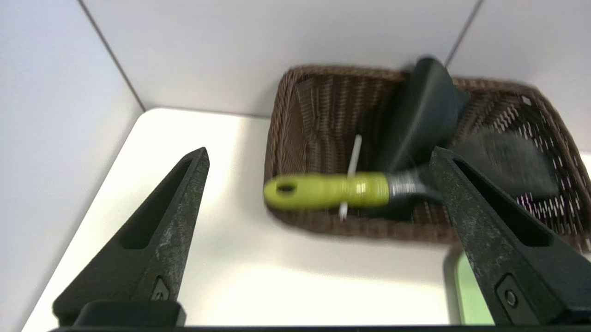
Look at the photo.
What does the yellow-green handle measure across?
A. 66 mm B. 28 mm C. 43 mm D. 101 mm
B. 28 mm
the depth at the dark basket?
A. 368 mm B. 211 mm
A. 368 mm
